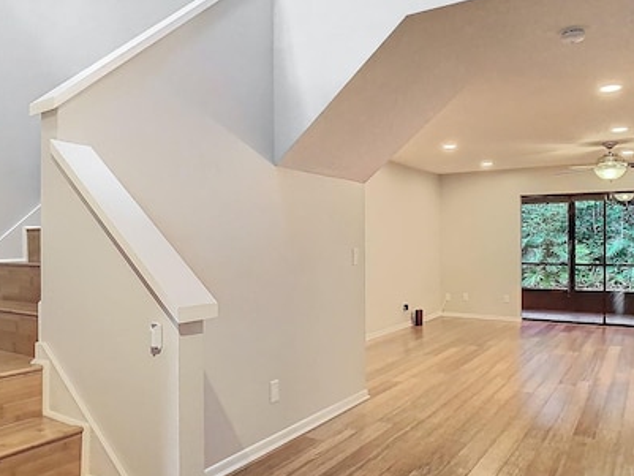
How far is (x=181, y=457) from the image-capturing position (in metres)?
1.66

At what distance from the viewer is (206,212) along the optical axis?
2668 millimetres

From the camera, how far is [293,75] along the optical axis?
123 inches

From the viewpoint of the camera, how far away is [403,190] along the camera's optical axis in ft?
27.1

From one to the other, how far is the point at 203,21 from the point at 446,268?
295 inches

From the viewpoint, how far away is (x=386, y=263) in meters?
7.66

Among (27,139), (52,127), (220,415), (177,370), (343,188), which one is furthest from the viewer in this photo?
(343,188)

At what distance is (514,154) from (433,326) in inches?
109

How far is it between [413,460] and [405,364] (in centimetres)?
248

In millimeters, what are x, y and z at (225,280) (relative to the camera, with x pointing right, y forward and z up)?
(-502, 2782, -233)

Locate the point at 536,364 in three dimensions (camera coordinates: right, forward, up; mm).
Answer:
(2304, 5632, -1342)

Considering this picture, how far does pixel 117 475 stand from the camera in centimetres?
181

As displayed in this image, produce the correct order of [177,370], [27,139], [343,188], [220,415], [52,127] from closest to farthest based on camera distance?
[177,370]
[52,127]
[220,415]
[27,139]
[343,188]

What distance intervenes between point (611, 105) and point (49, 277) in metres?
4.68

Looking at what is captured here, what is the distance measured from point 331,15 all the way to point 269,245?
1351 mm

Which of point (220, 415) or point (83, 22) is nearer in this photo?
point (220, 415)

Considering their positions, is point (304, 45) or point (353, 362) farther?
point (353, 362)

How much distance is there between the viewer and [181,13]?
8.45ft

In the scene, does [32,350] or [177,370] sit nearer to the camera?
[177,370]

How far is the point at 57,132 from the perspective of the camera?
78.8 inches

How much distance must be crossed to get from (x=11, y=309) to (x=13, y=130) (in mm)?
1373

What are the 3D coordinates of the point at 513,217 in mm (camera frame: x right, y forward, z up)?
(3232, 8912, 332)

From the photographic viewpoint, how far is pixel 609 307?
8.95 metres
